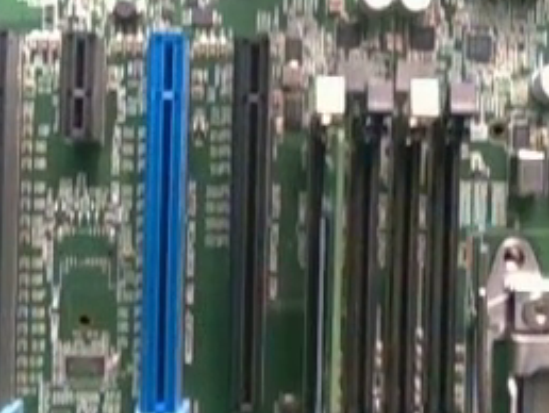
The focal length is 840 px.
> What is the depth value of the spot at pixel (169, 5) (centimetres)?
20.7
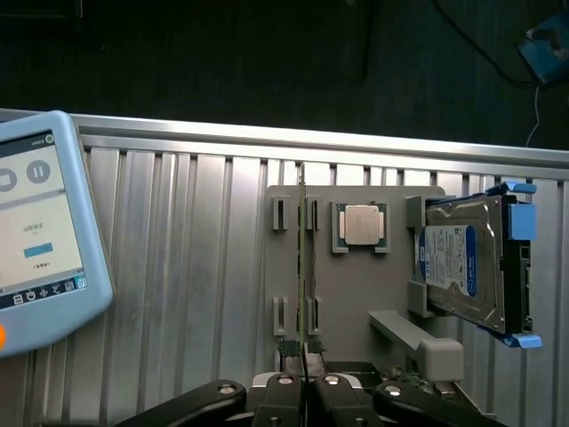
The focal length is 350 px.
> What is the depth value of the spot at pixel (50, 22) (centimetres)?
117.6
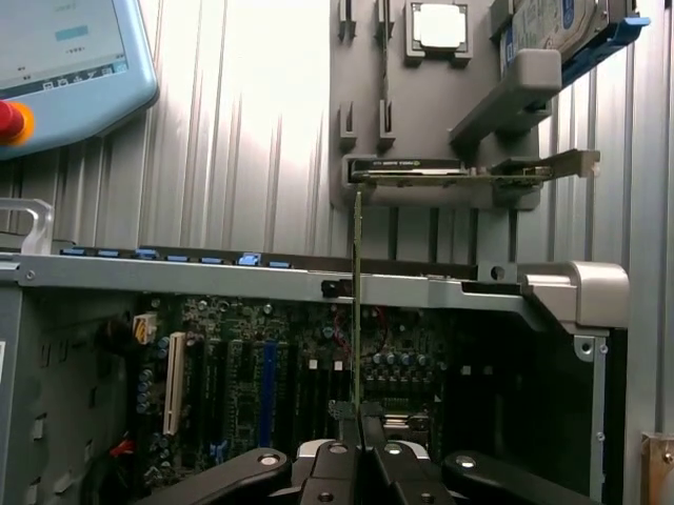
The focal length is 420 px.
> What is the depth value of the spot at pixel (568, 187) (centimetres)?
41.7
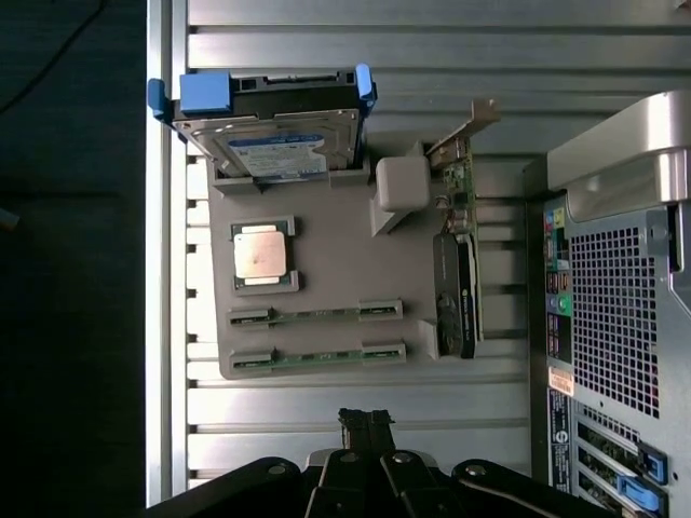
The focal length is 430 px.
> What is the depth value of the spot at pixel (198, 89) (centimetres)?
22.1
